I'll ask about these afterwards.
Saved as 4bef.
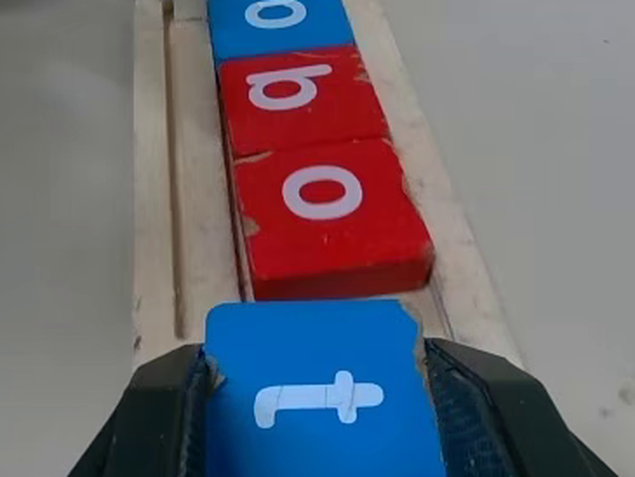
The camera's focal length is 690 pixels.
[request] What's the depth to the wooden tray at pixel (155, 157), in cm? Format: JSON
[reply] {"value_cm": 14.2}
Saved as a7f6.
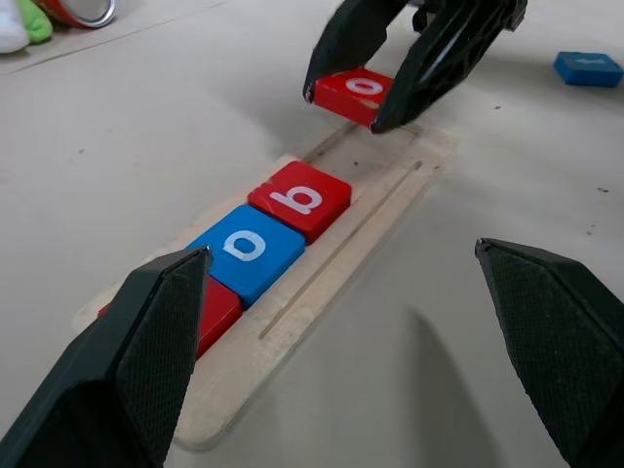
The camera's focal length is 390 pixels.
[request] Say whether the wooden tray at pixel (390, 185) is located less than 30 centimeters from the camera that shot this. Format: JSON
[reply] {"value": true}
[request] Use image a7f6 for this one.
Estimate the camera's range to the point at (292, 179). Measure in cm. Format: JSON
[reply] {"value_cm": 15.8}
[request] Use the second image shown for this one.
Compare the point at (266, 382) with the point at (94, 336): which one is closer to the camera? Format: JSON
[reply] {"value": "point at (94, 336)"}
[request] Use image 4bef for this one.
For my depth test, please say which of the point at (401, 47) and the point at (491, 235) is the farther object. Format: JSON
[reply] {"value": "point at (401, 47)"}
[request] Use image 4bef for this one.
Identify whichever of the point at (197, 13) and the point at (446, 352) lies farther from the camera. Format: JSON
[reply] {"value": "point at (197, 13)"}
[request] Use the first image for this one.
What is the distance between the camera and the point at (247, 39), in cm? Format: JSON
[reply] {"value_cm": 14.9}
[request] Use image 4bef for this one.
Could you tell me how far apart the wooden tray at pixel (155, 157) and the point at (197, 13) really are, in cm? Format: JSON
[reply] {"value_cm": 5.1}
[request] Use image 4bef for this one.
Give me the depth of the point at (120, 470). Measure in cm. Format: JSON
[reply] {"value_cm": 6.4}
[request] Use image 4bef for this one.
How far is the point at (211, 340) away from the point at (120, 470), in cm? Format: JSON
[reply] {"value_cm": 3.4}
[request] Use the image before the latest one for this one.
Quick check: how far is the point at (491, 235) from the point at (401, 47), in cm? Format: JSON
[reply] {"value_cm": 6.0}
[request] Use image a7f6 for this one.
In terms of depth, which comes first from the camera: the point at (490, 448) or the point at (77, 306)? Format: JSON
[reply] {"value": "point at (490, 448)"}
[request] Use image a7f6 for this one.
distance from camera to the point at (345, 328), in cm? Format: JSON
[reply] {"value_cm": 12.1}
